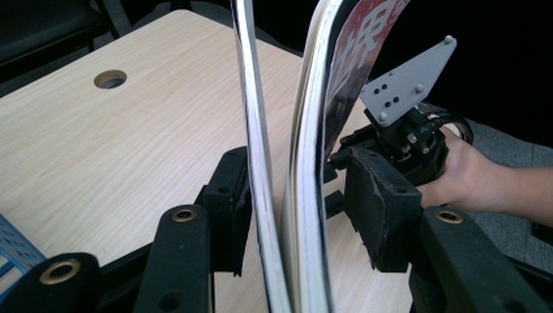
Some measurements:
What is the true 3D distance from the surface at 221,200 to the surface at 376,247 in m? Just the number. 0.047
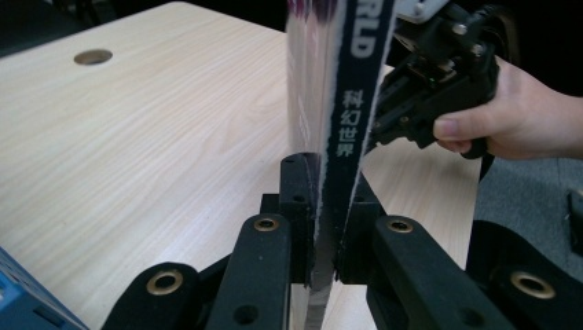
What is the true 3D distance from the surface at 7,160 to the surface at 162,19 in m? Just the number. 0.361
